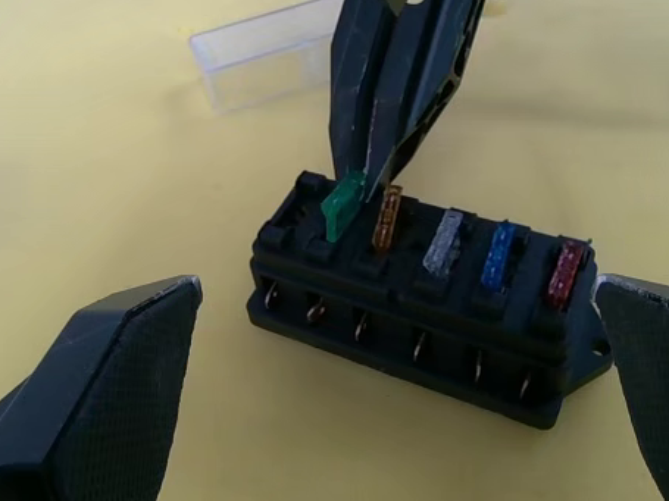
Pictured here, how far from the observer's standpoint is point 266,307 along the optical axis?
0.181 meters

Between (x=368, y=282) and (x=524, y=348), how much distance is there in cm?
4.4

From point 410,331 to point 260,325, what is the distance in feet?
0.166

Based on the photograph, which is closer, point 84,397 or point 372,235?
point 84,397

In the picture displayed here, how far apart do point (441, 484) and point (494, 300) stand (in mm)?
49

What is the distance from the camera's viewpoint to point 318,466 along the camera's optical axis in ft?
0.503

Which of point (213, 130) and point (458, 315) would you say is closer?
point (458, 315)

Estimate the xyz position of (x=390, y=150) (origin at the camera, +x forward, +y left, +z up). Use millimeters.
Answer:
(159, -15, 28)

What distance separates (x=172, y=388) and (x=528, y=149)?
17.3cm

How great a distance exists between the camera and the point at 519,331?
5.74 inches

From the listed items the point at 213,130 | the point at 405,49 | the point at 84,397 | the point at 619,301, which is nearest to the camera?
the point at 84,397

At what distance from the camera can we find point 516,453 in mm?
151

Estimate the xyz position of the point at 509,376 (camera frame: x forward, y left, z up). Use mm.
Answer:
(154, -47, -34)

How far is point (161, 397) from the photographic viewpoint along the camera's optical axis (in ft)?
0.275

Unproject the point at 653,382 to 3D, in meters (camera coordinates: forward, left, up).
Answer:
(0.085, -0.047, -0.020)

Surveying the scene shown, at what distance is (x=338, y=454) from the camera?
15.6 cm

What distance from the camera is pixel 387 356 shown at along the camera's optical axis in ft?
0.547

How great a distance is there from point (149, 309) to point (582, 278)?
116mm

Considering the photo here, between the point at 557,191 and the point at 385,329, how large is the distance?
0.280 ft

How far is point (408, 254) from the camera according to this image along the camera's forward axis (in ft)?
0.532

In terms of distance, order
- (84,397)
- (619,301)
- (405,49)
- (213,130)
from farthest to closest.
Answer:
(213,130), (405,49), (619,301), (84,397)

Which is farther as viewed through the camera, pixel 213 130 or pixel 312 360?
pixel 213 130

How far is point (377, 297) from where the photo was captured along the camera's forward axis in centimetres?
15.9
